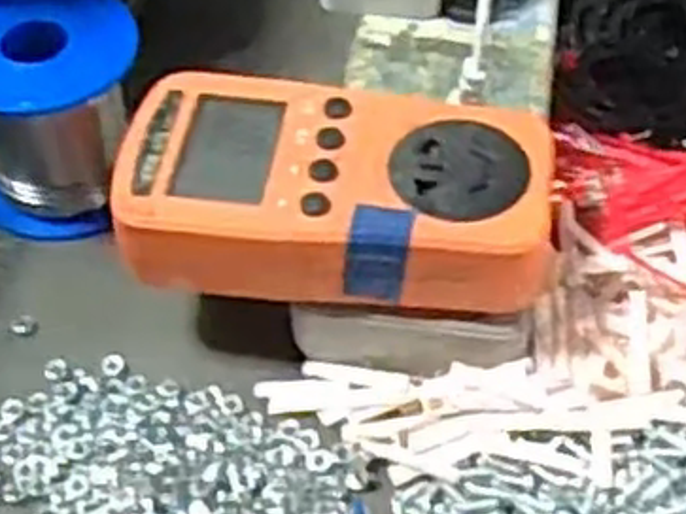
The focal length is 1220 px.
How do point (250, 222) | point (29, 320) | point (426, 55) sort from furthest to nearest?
point (426, 55)
point (29, 320)
point (250, 222)

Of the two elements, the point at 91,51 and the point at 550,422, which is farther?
the point at 91,51

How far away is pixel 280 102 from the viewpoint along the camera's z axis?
0.392 metres

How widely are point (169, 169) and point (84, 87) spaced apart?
0.216ft

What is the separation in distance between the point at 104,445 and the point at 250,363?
52 millimetres

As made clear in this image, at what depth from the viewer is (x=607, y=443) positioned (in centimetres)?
37.2

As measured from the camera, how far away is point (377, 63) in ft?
1.503

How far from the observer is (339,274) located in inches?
14.23

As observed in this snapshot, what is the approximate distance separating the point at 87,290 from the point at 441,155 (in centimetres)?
13.8

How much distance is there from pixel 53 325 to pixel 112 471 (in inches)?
2.68

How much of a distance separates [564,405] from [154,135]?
152 millimetres

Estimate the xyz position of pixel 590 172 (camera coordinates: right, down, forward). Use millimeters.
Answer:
(87, -30, 424)

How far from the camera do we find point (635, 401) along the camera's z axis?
378 millimetres

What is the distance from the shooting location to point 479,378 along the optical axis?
1.236 feet

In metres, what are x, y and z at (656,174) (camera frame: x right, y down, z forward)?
(0.107, -0.028, 0.410)

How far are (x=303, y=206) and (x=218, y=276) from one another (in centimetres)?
3.4

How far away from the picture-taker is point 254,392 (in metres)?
0.392

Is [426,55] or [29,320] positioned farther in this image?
[426,55]

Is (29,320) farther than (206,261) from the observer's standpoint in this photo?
Yes

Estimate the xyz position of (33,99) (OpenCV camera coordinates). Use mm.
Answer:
(-103, -53, 415)

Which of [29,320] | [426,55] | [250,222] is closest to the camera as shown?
[250,222]

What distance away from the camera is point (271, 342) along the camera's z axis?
1.333ft

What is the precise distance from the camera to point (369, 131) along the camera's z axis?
379mm
